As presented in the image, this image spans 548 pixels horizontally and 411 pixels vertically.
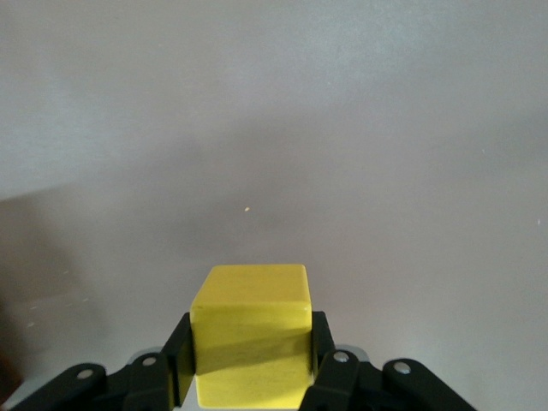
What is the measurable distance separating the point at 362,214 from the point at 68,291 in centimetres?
47.8

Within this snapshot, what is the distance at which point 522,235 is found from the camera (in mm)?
441

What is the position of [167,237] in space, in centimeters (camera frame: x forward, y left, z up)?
(48.4, 15.9, -4.5)

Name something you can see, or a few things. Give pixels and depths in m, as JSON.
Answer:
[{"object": "block", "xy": [251, 336], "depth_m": 0.138}]

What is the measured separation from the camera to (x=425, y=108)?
0.397 meters

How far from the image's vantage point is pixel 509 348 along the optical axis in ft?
1.656

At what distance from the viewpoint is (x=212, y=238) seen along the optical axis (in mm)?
478

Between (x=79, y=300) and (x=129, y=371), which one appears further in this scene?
(x=79, y=300)

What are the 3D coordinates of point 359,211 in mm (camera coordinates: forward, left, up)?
(448, -112, -7)

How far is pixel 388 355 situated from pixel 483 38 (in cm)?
45.9

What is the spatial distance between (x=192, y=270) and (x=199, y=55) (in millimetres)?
298

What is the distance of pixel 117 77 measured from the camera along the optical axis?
0.412 meters

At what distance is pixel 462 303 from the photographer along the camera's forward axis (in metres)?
0.484

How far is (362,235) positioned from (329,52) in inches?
9.39

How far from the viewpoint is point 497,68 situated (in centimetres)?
37.7

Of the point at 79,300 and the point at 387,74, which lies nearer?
the point at 387,74

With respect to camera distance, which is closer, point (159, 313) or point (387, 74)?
point (387, 74)

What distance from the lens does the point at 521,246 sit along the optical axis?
0.446 metres
